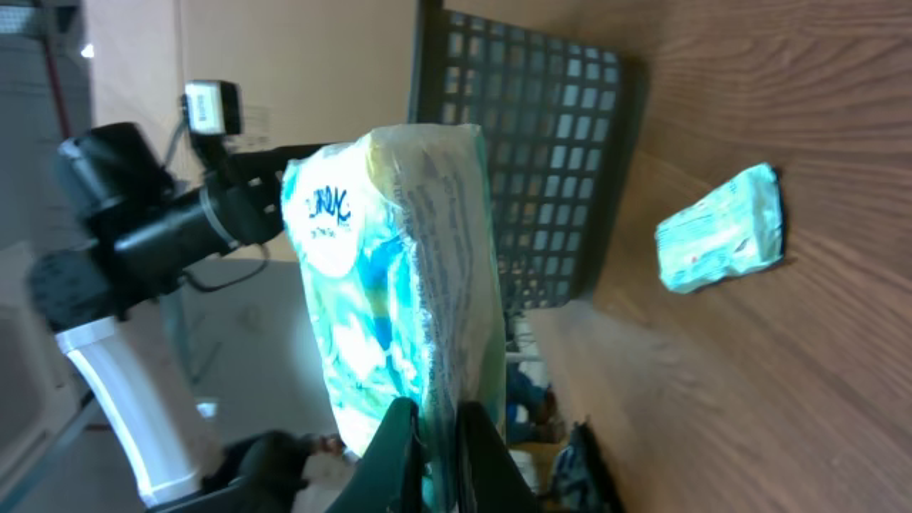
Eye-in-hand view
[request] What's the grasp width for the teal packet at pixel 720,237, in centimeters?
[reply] 7.0cm
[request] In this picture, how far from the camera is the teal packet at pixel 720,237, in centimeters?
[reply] 36.7cm
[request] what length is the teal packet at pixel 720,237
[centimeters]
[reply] 10.8cm
